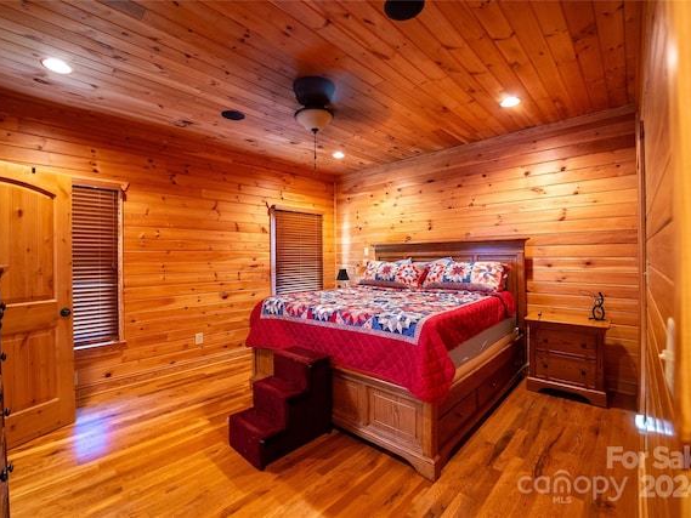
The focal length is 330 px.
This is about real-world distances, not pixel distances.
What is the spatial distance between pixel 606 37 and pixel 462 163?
199 cm

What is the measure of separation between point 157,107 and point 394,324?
276 centimetres

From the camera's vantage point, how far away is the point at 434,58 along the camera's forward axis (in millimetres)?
2217

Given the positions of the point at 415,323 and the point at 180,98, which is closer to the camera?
the point at 415,323

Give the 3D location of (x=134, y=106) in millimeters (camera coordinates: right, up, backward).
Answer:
(-1845, 1334, -2876)

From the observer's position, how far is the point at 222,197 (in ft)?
13.0

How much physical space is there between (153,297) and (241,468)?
2.13m

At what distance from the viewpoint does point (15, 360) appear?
233cm

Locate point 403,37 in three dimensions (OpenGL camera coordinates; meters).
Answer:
(0.35, 1.34, -1.99)

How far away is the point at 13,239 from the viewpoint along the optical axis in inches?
91.3

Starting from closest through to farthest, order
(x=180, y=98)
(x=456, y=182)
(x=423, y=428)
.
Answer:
(x=423, y=428) < (x=180, y=98) < (x=456, y=182)

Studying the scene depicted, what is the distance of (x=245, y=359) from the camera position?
412cm

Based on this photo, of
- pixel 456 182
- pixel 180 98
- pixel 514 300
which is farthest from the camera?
pixel 456 182

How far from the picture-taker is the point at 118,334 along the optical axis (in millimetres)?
3227

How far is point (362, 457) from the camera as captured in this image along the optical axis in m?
2.14

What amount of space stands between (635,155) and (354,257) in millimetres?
3421

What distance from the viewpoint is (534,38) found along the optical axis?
6.67ft

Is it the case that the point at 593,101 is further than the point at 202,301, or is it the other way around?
the point at 202,301

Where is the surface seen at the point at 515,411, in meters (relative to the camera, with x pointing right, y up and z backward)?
(1.36, -1.23, -2.67)

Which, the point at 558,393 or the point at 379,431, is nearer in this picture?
the point at 379,431

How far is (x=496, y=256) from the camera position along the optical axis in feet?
11.9

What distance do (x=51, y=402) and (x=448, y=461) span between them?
2911 millimetres

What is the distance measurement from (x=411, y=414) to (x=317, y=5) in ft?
7.80
